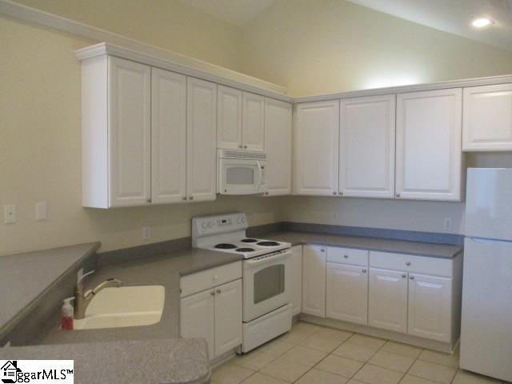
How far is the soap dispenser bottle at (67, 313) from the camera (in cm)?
183.7
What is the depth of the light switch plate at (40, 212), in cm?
265.8
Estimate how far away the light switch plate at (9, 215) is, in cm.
249.0
